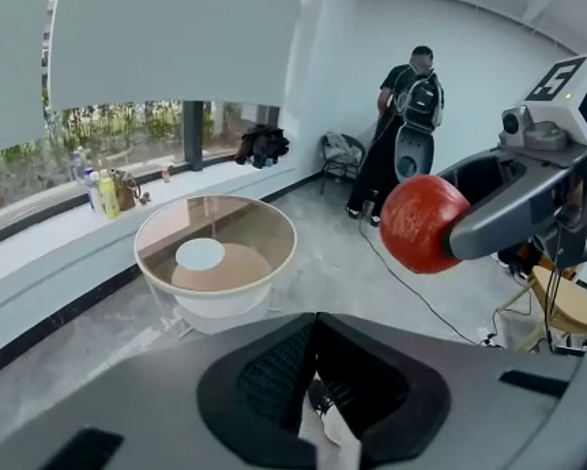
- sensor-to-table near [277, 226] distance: 94cm
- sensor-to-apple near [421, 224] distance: 12cm
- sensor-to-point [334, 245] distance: 164cm
